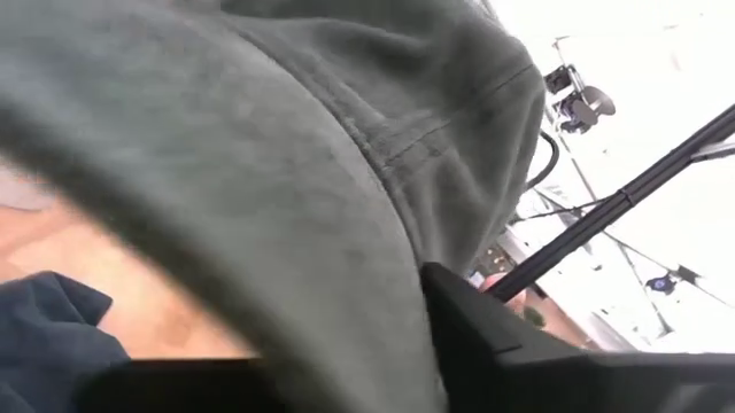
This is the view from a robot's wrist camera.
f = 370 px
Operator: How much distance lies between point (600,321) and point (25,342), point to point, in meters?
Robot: 5.22m
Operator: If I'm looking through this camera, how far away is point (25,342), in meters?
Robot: 0.28m
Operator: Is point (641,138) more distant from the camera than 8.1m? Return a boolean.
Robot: false
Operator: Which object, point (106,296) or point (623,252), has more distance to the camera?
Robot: point (623,252)
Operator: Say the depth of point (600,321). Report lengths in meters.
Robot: 4.38m
